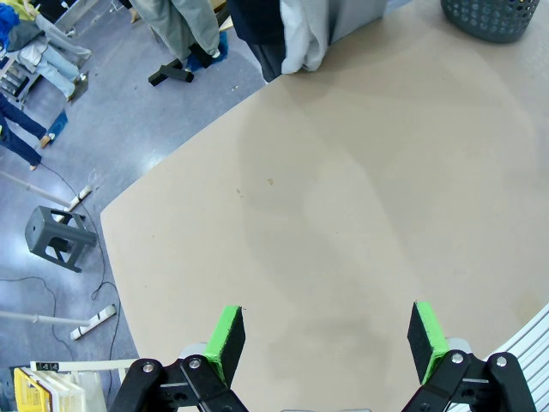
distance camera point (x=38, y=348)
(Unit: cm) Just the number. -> 181.3
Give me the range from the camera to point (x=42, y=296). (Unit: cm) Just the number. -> 191.4
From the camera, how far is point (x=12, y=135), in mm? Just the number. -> 2005
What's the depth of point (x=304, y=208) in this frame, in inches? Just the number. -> 18.2
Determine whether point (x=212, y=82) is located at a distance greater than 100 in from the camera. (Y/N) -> N.
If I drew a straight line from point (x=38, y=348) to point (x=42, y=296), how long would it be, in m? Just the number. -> 0.449
